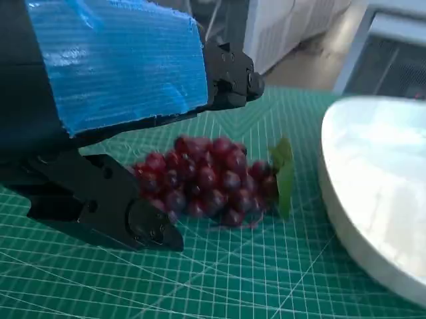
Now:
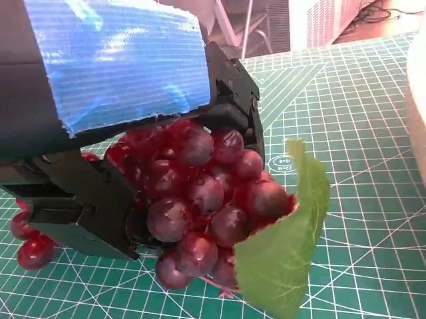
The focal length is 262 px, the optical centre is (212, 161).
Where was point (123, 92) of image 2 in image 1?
moved
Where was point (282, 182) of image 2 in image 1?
hidden
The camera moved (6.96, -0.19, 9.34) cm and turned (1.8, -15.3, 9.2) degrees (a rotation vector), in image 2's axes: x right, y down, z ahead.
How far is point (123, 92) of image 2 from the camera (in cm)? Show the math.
Same point in image 1: it moved, so can't triangulate
Depth by eye ≈ 6.1 cm
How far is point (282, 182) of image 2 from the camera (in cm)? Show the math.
Same point in image 1: hidden, so can't triangulate
Depth by eye ≈ 15.7 cm
